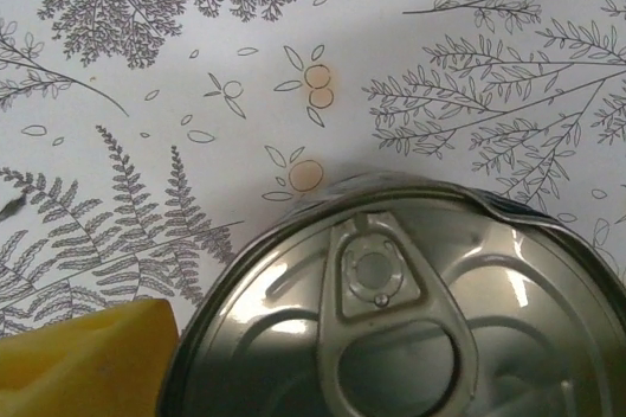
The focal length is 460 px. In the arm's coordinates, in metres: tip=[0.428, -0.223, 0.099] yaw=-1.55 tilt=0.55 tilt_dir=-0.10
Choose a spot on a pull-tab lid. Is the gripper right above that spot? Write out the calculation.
Pull-tab lid: at (407, 327)
Where the gripper would land: (383, 317)
Offset right in the image ≈ 0.002 m
Offset up in the image ≈ 0.006 m (as if seen from straight overhead; perspective puts the point's pixel below the landing spot)
Image right, in the arm's axes = (cos(yaw), sin(yaw)) = (cos(-1.55), sin(-1.55)) = (0.021, -1.000)
Image up, in the arm's axes = (-sin(yaw), cos(yaw)) = (1.000, 0.021)
Move = offset right · image right + offset up · image up = 0.002 · (0.021, -1.000) + 0.006 · (1.000, 0.021) = (0.006, -0.002) m
New position = tip + move = (0.428, -0.223) + (0.006, -0.002) = (0.434, -0.225) m
Distance to move = √(0.006² + (-0.002)²) = 0.006 m
Lined up (within 0.02 m)? 0.006 < 0.02, so yes
